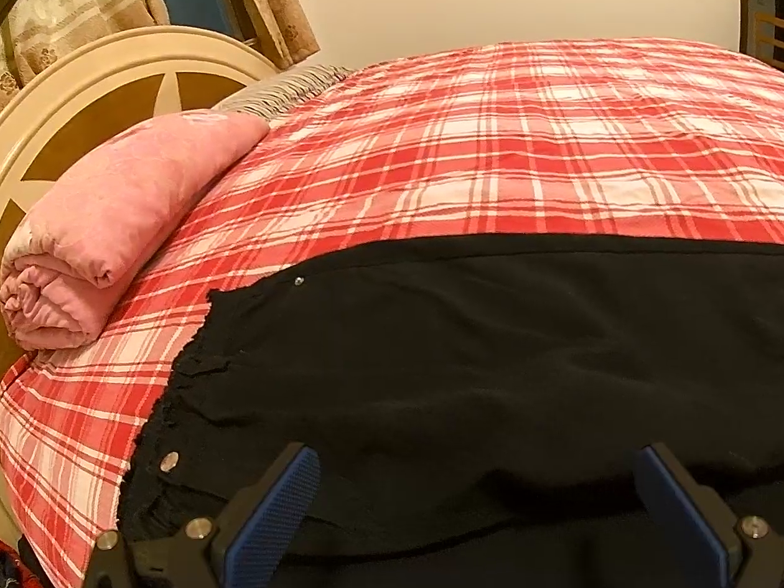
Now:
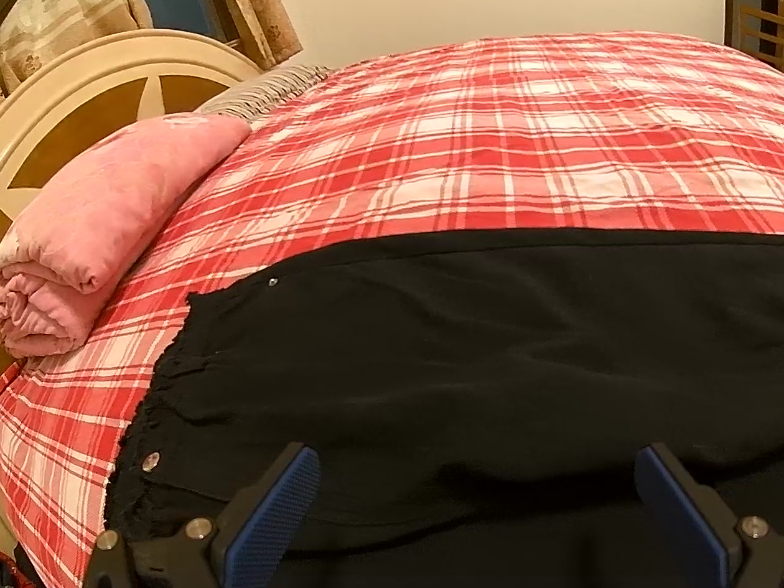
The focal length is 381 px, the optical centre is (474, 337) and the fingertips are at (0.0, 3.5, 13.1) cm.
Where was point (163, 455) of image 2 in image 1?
[182, 455]
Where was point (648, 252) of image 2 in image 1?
[676, 261]
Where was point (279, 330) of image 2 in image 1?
[310, 330]
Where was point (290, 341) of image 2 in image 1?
[323, 342]
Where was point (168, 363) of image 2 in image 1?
[188, 361]
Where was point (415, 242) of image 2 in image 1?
[446, 245]
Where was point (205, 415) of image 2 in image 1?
[227, 416]
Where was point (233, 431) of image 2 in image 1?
[258, 434]
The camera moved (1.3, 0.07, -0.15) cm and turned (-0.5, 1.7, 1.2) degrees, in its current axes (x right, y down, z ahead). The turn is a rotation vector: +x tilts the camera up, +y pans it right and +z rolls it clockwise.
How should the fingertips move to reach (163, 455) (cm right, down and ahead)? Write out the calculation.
Match in image 1: (182, 455)
Lens distortion: too large to triangulate
Estimated depth ≈ 16.9 cm
Right of the camera ≈ -19.3 cm
Down from the camera ≈ 7.3 cm
From the fingertips = (right, down, depth) - fingertips = (-19.3, 7.3, 16.9) - (0.0, 3.5, 13.1) = (-19.3, 3.8, 3.8) cm
Between the fingers? no
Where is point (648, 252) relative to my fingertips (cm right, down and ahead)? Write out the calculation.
Match in image 1: (676, 261)
Lens distortion: too large to triangulate
Estimated depth ≈ 24.4 cm
Right of the camera ≈ 12.2 cm
Down from the camera ≈ -6.0 cm
From the fingertips = (right, down, depth) - fingertips = (12.2, -6.0, 24.4) - (0.0, 3.5, 13.1) = (12.2, -9.5, 11.3) cm
Between the fingers? no
